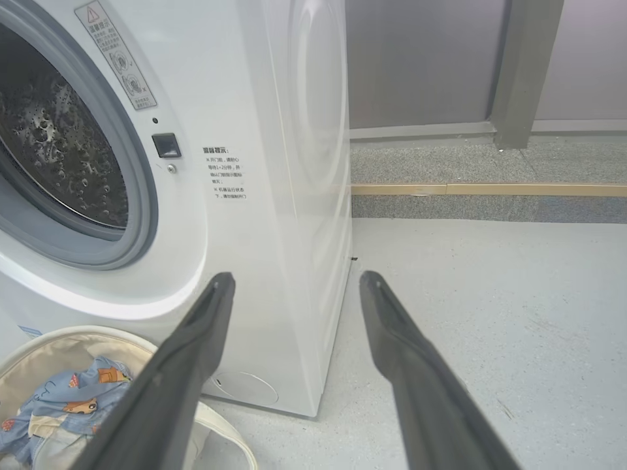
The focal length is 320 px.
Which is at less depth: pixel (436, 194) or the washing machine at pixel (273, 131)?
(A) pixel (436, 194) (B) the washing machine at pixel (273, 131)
(B) the washing machine at pixel (273, 131)
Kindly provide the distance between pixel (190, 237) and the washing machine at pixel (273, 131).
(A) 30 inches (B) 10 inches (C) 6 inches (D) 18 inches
(C) 6 inches
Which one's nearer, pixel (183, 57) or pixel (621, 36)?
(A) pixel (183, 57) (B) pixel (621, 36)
(A) pixel (183, 57)
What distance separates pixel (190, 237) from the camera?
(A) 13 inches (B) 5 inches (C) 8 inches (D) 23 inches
(A) 13 inches
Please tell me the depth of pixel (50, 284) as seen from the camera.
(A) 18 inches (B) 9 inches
(A) 18 inches
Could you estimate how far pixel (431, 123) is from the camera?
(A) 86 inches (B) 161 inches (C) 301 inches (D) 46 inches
(D) 46 inches
